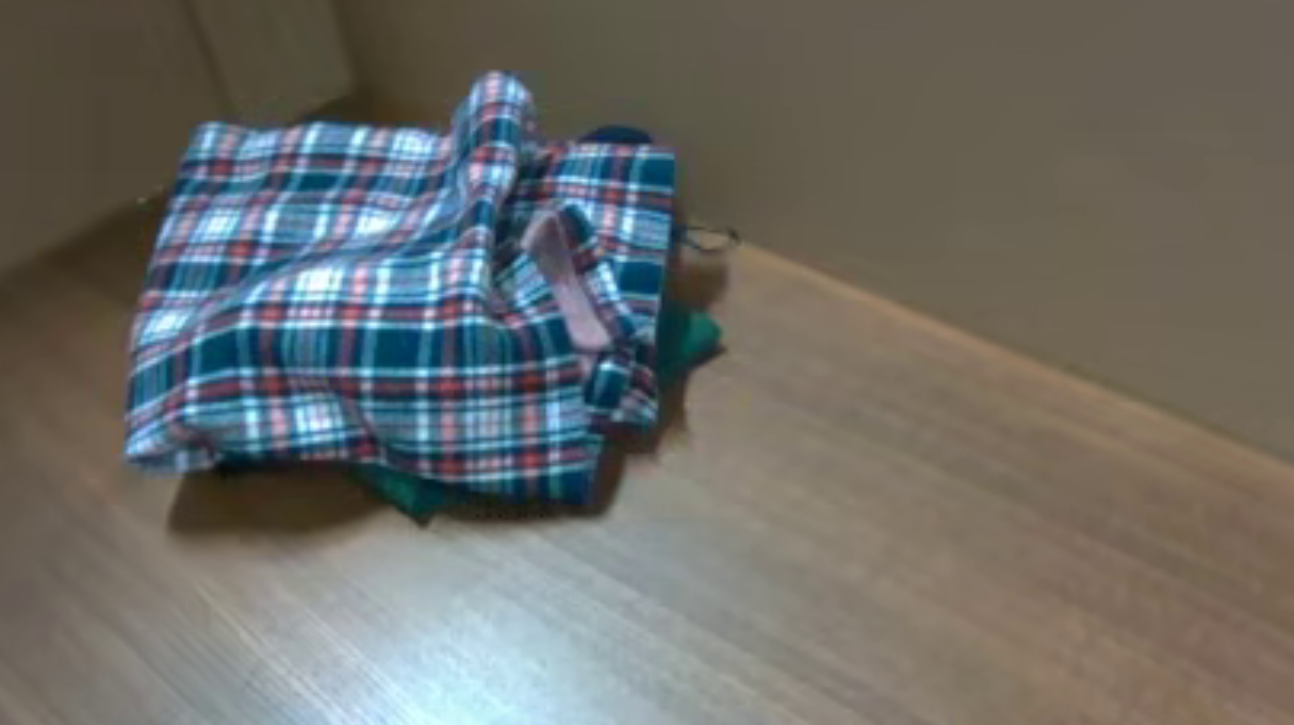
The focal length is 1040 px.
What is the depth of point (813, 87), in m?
0.535
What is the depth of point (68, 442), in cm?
57.7
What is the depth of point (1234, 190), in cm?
42.1
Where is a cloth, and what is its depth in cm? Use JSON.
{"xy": [346, 333], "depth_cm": 48.0}
